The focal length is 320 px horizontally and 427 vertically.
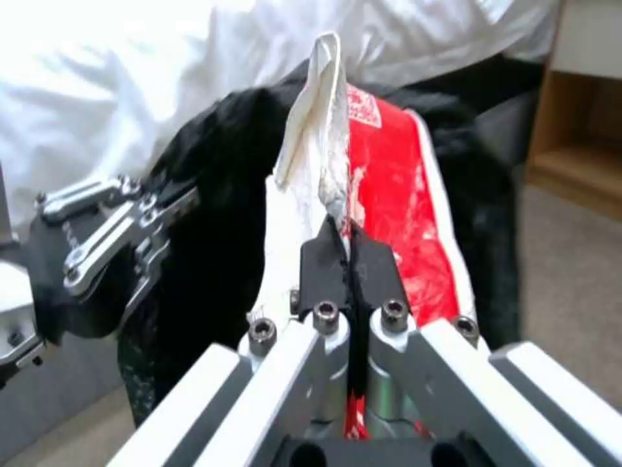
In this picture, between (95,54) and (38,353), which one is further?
(95,54)

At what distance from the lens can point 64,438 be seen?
59.5cm

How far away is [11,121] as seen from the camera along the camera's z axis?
0.38 metres

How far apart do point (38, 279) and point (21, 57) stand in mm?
357

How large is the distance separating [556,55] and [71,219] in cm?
113.9

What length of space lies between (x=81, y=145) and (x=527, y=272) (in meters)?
0.93

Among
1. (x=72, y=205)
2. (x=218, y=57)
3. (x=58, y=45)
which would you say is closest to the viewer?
(x=72, y=205)

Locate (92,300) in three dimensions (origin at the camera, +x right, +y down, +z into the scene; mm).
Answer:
(-120, 27, 171)

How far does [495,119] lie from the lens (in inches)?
37.92

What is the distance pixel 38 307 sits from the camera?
0.534 feet

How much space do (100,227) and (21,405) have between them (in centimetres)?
61.0

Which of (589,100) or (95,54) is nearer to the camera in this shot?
(95,54)

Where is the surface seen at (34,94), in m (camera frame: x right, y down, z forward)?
(-0.346, -0.130, 0.390)

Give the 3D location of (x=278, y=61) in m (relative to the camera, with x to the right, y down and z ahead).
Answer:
(-0.057, -0.225, 0.547)

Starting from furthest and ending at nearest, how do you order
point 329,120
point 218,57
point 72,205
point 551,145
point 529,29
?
point 551,145
point 529,29
point 218,57
point 72,205
point 329,120

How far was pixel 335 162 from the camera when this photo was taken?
5.39 inches

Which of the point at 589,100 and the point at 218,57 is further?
the point at 589,100

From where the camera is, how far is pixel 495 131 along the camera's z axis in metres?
0.97

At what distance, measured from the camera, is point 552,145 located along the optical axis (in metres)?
1.03

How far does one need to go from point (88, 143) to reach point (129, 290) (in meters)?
0.32

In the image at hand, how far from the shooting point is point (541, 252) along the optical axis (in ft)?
2.67

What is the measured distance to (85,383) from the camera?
0.62 meters

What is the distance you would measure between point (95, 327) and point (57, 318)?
0.059 feet
